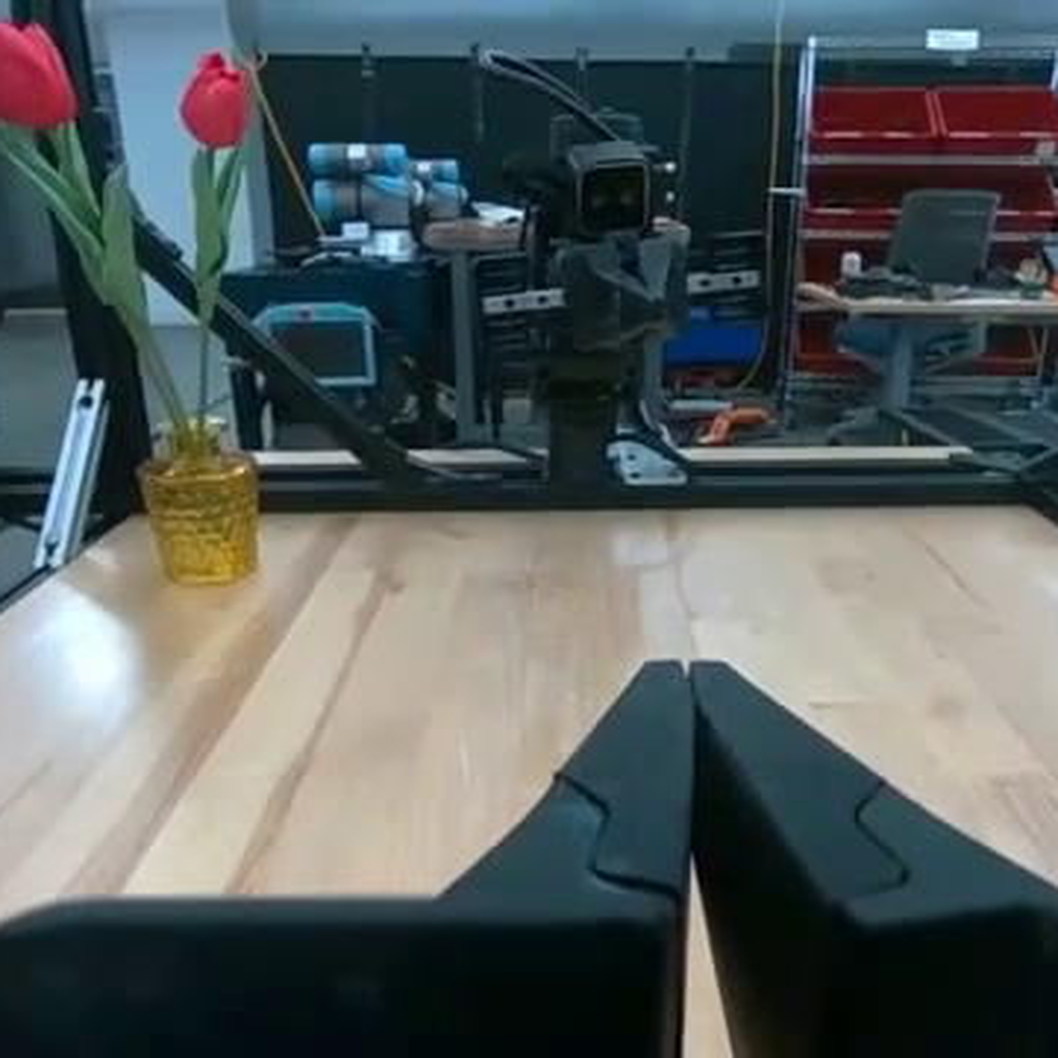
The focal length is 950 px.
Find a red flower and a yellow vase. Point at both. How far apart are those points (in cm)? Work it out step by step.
Red flower: at (216, 107), depth ≈ 46.4 cm
Yellow vase: at (195, 483), depth ≈ 60.7 cm
Gap across the image ≈ 19.1 cm
Depth gap = 60.7 - 46.4 = 14.3 cm
Straight-line distance = √(gap across the image² + depth gap²) = √(19.1² + 14.3²) = 23.9 cm
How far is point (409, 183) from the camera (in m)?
2.77
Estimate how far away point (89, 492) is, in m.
0.69
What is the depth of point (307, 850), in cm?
37.0
